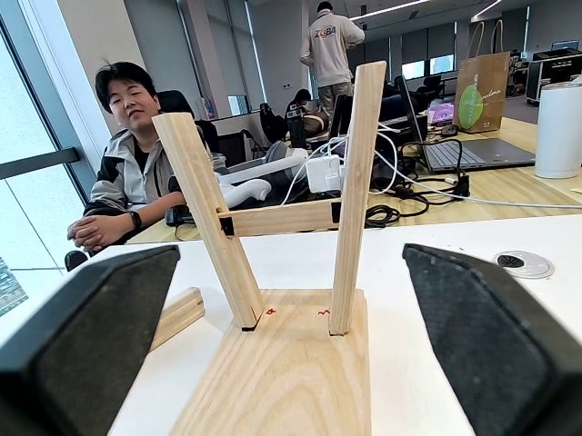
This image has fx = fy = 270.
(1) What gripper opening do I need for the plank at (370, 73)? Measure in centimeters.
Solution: 1.9 cm
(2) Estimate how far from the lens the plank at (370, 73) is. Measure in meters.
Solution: 0.184 m
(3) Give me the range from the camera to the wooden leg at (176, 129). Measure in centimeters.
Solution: 23.6 cm
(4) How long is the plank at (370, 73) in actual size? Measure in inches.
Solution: 8.4 in
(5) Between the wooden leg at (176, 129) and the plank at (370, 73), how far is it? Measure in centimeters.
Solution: 16.0 cm
